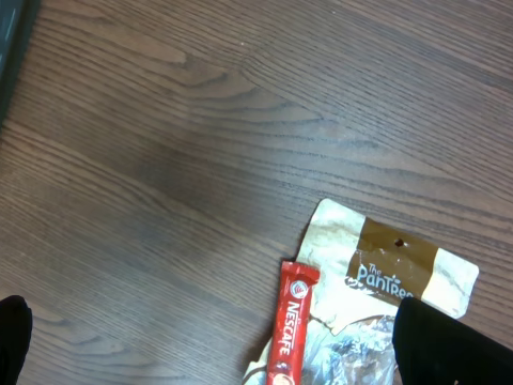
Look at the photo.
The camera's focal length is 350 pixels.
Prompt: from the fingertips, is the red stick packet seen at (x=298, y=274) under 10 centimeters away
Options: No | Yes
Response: No

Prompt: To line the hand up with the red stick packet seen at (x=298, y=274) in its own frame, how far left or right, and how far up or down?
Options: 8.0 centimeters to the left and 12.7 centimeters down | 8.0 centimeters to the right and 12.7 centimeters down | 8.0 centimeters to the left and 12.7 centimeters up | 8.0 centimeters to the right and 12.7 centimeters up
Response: 8.0 centimeters to the right and 12.7 centimeters down

